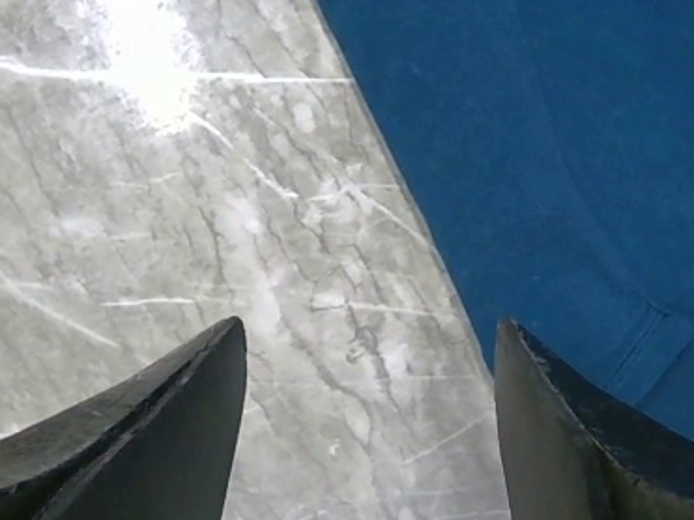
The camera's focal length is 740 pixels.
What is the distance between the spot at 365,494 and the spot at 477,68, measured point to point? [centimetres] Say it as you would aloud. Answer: Fifteen centimetres.
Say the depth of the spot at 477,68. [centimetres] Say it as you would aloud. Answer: Twenty-three centimetres.
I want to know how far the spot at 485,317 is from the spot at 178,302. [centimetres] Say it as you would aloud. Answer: Ten centimetres.
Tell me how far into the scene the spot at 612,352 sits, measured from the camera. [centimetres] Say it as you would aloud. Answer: Twenty-three centimetres.
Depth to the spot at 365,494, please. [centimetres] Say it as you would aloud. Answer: Twenty-six centimetres.
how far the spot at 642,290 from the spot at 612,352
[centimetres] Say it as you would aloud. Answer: Two centimetres.
